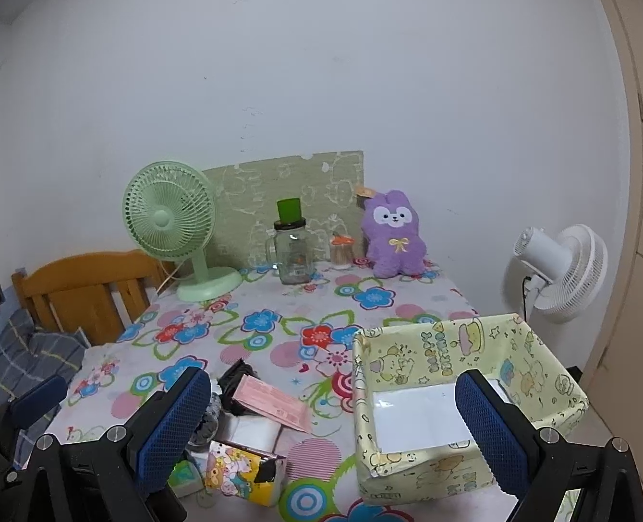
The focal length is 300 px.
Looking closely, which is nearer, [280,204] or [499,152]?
[280,204]

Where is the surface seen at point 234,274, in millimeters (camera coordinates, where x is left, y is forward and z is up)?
(216, 714, -31)

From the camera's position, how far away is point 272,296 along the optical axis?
62.1 cm

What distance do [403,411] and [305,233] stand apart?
445 mm

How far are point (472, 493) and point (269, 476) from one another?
7.39 inches

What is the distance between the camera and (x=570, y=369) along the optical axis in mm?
979

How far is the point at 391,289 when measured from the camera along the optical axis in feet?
1.956

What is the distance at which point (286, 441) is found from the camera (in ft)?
0.907

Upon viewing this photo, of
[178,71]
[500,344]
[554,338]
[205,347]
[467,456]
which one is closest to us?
[467,456]

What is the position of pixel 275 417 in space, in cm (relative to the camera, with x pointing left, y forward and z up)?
(5.1, 28.3, -16.7)

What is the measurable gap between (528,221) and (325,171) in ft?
2.074

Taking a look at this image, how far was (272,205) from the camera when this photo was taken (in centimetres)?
75.6

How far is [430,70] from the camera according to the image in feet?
2.035

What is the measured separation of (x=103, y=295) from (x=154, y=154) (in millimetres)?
510

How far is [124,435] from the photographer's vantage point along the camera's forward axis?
60 millimetres

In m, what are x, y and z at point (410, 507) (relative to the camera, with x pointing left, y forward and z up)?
(-0.078, 0.184, -0.215)

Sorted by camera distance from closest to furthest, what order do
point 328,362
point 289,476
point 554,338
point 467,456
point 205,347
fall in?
point 467,456, point 289,476, point 328,362, point 205,347, point 554,338

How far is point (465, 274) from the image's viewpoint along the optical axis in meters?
0.805

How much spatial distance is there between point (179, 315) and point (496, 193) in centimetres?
87.5

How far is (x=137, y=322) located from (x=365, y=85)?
78.2cm

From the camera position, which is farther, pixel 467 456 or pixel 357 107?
pixel 357 107

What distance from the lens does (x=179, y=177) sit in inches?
20.26

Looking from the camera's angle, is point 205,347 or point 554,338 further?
point 554,338
